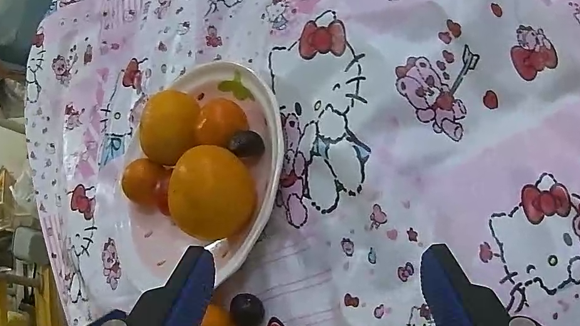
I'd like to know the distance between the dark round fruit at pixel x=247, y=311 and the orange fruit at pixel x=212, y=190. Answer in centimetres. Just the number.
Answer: 8.0
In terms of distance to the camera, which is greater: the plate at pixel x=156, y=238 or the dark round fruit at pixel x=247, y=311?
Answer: plate
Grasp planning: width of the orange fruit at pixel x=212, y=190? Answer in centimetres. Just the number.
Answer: 5.9
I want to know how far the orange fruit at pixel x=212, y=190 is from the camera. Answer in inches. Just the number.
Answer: 9.3
